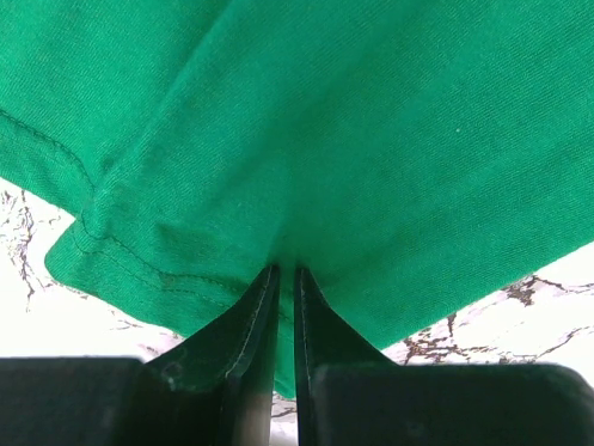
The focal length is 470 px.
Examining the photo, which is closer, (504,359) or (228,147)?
(228,147)

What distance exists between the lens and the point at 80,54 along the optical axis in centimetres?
11.4

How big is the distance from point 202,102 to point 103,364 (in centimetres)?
8.7

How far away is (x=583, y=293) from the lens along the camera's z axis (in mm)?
131

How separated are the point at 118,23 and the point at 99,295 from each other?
0.09 m

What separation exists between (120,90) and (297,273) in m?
0.07

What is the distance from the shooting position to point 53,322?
203mm

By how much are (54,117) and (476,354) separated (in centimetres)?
14.9

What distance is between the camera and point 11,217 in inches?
6.58

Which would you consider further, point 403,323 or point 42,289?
point 42,289

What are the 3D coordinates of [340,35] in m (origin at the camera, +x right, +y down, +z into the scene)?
(0.009, -0.039, 0.098)

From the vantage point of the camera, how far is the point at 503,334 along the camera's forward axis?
0.15 metres

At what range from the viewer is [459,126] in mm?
107

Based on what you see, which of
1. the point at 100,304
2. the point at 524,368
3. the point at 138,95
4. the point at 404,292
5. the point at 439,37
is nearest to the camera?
the point at 524,368

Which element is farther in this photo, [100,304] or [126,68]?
[100,304]

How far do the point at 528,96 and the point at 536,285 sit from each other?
0.06 m

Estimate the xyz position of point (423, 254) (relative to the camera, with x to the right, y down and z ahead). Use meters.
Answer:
(0.035, 0.009, 0.130)

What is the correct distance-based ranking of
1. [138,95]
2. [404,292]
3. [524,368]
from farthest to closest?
1. [404,292]
2. [138,95]
3. [524,368]

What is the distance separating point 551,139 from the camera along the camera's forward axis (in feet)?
0.34

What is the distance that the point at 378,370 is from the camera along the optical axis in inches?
1.29

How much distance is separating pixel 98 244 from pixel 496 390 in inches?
5.30

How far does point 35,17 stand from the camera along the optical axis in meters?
0.11

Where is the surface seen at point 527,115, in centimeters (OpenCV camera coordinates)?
(5.2, -2.4, 10.3)
